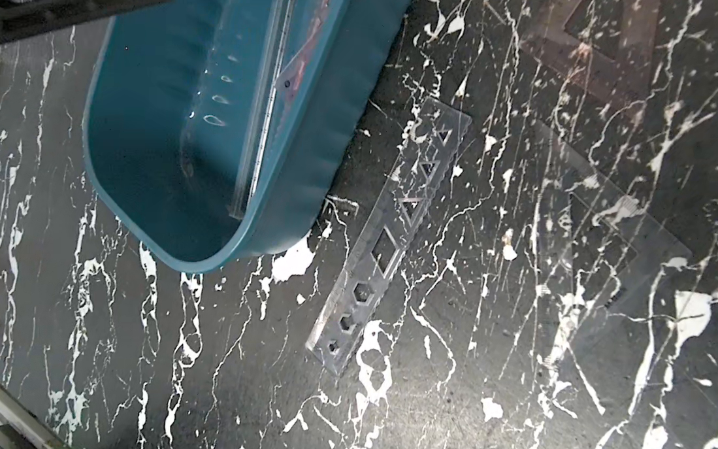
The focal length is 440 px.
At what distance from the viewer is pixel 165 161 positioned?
34.0 centimetres

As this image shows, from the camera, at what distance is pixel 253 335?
0.31 m

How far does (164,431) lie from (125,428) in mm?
52

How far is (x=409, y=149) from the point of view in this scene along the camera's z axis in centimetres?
24.8

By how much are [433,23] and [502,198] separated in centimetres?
10.1

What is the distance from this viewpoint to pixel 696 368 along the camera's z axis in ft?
0.54

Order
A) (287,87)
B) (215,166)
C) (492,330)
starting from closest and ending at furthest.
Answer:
1. (492,330)
2. (287,87)
3. (215,166)

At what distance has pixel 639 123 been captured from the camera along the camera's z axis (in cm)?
18.2

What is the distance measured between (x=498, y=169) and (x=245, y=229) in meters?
0.13

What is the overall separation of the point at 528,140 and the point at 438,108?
53 mm

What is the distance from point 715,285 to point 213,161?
12.37 inches

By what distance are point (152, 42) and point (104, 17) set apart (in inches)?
4.61

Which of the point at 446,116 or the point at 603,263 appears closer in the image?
the point at 603,263

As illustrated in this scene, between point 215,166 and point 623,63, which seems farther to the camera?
point 215,166

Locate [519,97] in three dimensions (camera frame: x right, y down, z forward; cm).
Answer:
(8.2, -6.0, 21.4)

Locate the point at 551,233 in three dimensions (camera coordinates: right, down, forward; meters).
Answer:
(0.093, 0.004, 0.201)

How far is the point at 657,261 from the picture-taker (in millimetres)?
174

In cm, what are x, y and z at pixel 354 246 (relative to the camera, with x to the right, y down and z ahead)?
(-0.1, 1.2, 26.5)

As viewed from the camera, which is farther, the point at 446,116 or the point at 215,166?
the point at 215,166

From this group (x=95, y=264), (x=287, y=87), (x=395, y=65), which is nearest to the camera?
(x=395, y=65)

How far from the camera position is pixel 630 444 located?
0.18m

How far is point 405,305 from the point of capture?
0.806 ft

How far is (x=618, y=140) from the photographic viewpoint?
186mm
